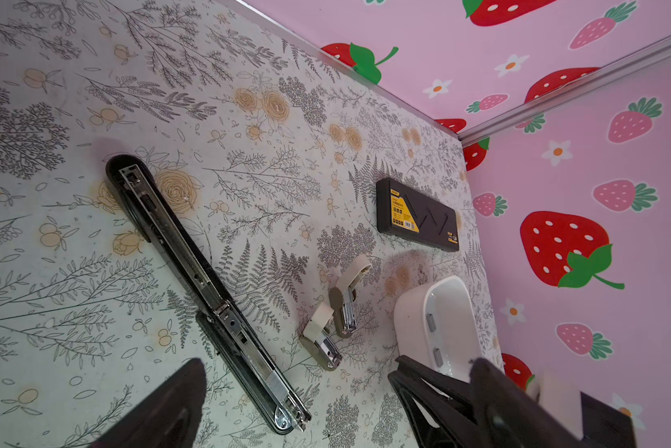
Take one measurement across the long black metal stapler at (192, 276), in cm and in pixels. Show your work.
True span: about 27.4 cm
Edge pixels: (113, 157), (293, 427)
Span in the image = sqrt((293 - 113)^2 + (427 - 157)^2) = 324 px
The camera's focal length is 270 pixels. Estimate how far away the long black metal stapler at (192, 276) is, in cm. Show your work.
Distance = focal length * true span / span in the image = 270 * 27.4 / 324 = 22.8 cm
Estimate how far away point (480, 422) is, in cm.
8.7
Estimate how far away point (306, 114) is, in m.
0.399
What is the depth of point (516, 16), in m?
0.464
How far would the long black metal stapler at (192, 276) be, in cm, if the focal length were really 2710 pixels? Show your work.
Distance = focal length * true span / span in the image = 2710 * 27.4 / 324 = 229.2 cm
